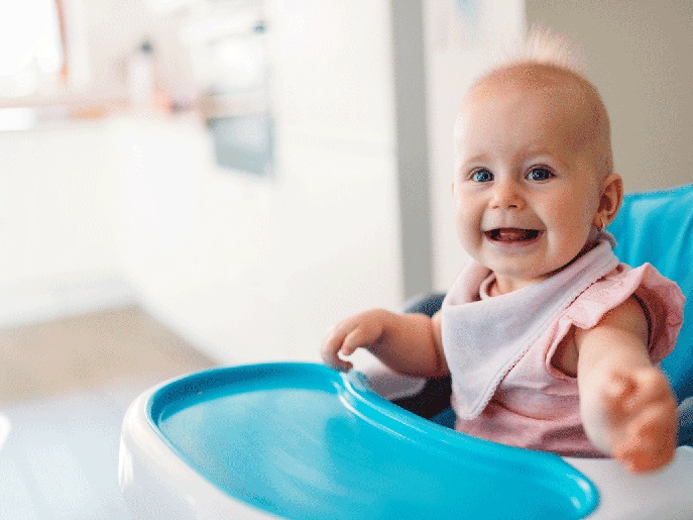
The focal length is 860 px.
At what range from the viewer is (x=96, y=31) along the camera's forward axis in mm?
3601

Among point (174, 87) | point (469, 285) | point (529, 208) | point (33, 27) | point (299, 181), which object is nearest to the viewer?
point (529, 208)

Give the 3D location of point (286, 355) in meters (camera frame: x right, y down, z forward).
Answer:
(-0.16, 0.26, 2.32)

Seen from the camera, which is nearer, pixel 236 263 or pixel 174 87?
pixel 236 263

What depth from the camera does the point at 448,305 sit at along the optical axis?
3.10 ft

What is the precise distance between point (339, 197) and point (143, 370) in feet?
3.97

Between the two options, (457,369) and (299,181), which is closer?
(457,369)

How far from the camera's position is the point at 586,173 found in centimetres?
81

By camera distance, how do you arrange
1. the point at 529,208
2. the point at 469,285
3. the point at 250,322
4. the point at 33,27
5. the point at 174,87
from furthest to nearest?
the point at 33,27 → the point at 174,87 → the point at 250,322 → the point at 469,285 → the point at 529,208

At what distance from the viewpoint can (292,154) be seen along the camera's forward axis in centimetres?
209

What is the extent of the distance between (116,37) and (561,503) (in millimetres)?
3363

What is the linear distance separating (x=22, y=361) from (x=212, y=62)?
1279 millimetres

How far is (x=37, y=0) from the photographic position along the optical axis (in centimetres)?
373

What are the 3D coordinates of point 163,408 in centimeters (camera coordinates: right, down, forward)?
(-19, 16, 91)

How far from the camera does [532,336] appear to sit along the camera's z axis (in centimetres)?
85

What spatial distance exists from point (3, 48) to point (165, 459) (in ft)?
11.0

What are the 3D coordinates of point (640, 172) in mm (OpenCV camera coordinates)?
(492, -147, 1448)

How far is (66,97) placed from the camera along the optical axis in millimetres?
3608

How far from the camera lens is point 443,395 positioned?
1.09 metres

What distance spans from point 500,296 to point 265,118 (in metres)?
1.43

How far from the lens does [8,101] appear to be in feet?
11.6

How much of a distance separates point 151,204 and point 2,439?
113 centimetres

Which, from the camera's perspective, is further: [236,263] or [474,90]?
[236,263]
